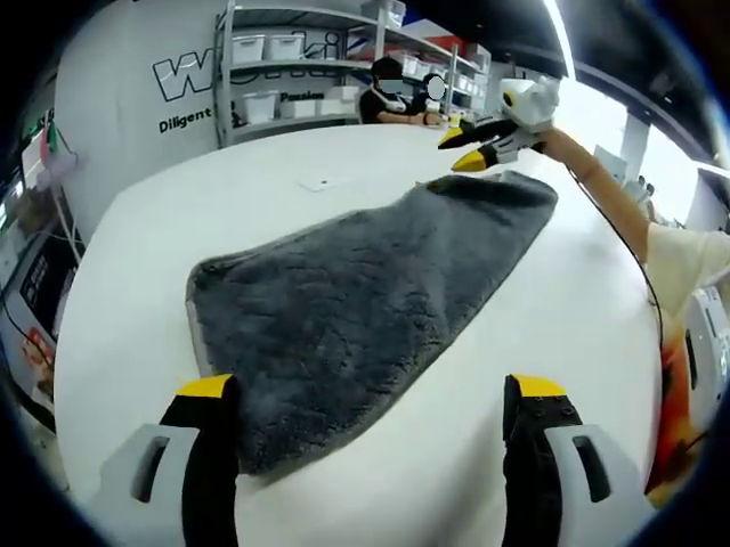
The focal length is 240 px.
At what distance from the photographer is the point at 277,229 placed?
0.857ft

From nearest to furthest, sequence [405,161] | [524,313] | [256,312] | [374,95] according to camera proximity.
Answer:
[256,312]
[524,313]
[405,161]
[374,95]

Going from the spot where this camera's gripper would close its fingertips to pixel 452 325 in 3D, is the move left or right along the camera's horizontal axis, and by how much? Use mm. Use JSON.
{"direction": "right", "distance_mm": 62}

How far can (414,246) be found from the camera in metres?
0.221

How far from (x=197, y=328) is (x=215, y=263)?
0.057 meters

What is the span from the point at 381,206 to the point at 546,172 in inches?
36.13

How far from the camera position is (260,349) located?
0.433 ft

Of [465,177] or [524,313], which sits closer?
[524,313]

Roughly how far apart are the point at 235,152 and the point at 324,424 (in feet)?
2.480

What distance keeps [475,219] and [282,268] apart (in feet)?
0.772

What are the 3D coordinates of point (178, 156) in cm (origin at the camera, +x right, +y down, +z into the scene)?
(-180.9, -110.6, 154.3)

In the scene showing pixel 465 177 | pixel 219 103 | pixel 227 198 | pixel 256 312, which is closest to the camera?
pixel 256 312

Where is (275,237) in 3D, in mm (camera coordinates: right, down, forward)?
(-104, -40, 250)

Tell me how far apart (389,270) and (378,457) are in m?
0.135

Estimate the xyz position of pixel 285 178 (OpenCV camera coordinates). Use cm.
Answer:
(-14.9, -16.9, 38.6)

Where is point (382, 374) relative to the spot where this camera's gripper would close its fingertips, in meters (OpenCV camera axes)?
(0.010, 0.006, 0.003)

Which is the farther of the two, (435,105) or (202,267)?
(435,105)

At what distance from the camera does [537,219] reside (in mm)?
327

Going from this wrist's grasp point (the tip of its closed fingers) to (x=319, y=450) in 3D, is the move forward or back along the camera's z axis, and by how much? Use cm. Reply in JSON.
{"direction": "back", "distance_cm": 2.5}

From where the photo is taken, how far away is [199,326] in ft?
0.451

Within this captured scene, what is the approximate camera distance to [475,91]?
10.128 ft

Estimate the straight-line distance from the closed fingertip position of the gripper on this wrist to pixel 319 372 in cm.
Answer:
2.5

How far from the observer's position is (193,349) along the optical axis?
0.141m

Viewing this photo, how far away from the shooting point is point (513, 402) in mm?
84

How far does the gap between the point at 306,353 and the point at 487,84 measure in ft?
19.326

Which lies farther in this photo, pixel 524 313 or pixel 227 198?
pixel 227 198

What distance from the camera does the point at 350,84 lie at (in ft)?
7.580
